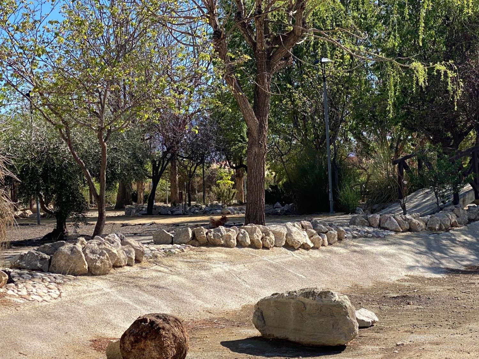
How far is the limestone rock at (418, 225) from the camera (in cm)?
1249.2
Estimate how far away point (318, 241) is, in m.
10.227
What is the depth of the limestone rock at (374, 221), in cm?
1247.7
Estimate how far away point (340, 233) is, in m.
11.047
